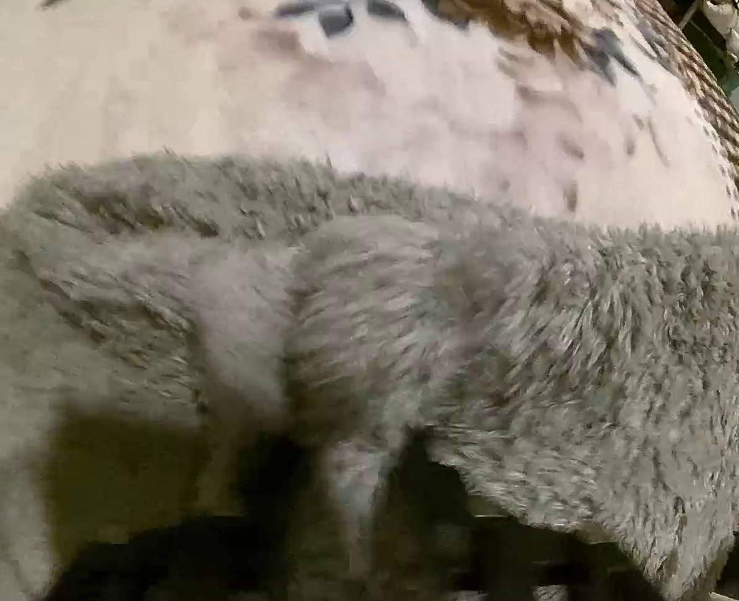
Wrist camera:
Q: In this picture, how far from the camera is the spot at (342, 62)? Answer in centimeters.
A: 15.3
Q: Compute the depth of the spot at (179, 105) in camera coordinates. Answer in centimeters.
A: 13.8
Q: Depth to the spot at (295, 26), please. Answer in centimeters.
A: 15.5
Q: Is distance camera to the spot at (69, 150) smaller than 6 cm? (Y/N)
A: N
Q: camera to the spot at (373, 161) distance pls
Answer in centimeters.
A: 14.4
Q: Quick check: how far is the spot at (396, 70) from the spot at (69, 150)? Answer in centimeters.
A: 15.9
